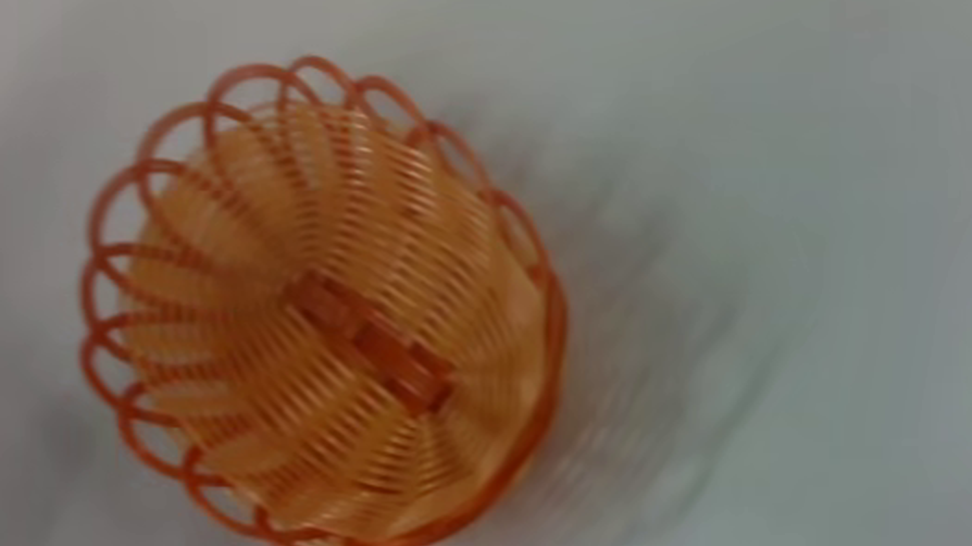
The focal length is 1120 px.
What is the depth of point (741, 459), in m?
0.295
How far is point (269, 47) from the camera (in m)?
0.414
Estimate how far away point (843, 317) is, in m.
0.297
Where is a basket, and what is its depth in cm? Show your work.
Position in the image: (336, 324)
Opposite edges: (187, 487), (461, 142)
Span in pixels = √((461 - 187)² + (487 - 142)²) = 441 px
Actual span ≈ 13.8 cm
Depth = focal length · actual span / span in pixels = 1120 · 13.8 / 441 = 35.0 cm
